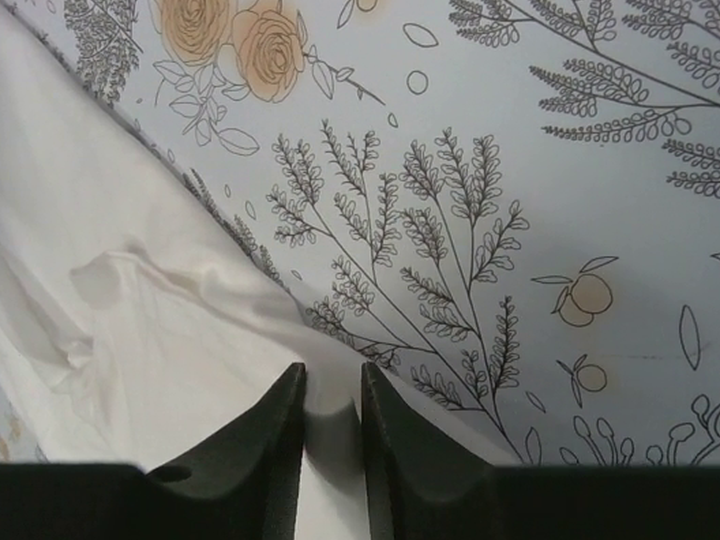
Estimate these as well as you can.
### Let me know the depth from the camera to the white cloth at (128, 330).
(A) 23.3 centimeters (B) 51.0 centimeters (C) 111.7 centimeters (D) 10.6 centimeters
(A)

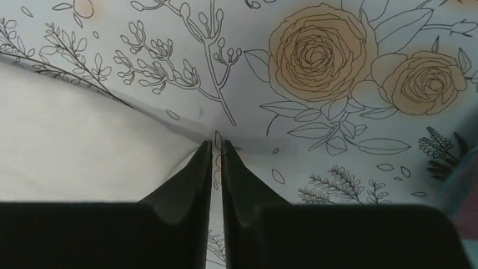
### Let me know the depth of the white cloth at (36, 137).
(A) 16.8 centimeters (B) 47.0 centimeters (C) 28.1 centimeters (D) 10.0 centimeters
(A)

